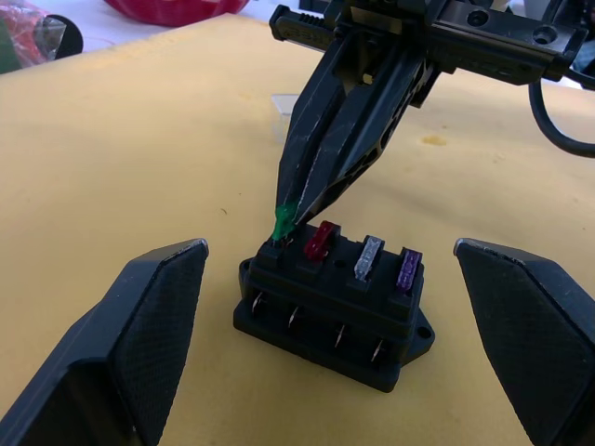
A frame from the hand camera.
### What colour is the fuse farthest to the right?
Purple

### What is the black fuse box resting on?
The black fuse box is on a yellowish tabletop.

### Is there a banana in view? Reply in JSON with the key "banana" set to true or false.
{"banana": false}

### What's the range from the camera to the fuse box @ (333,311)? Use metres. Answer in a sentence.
I'd say 0.127 meters.

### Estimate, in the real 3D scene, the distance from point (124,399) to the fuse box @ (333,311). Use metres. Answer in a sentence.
That's roughly 0.079 meters.

